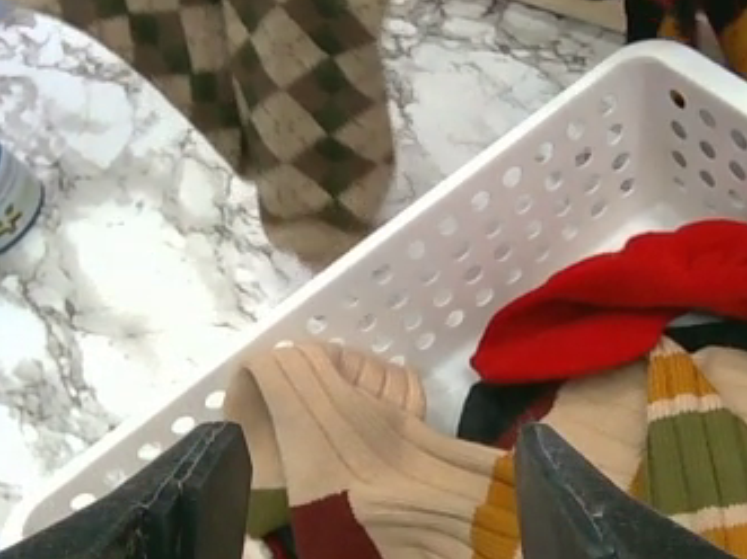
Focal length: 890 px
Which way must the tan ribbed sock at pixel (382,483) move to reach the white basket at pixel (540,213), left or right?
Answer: Right.
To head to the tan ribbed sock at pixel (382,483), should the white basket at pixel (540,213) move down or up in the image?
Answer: Down.
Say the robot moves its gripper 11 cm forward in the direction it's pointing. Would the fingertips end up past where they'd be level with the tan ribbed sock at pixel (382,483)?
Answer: Yes.
